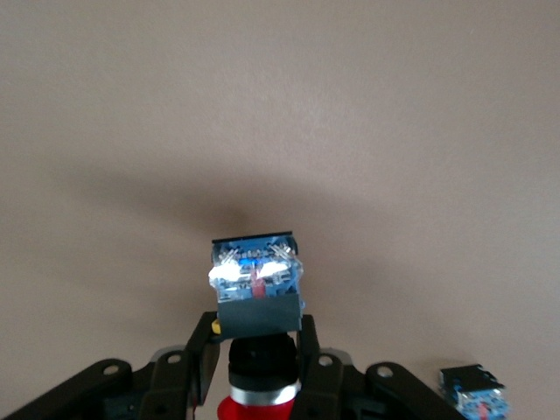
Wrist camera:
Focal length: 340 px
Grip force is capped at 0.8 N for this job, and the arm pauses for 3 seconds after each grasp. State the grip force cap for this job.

The grip force is capped at 0.8 N.

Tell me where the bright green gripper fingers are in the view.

The gripper fingers are black, not green, and they reach in from the bottom edge of the view.

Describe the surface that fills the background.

It is a plain, pale beige-grey surface with soft, blurry shadows on it.

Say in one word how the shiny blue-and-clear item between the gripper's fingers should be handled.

Gently

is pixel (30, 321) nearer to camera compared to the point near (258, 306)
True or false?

False

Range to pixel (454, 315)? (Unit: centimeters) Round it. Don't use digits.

Twenty-five centimetres

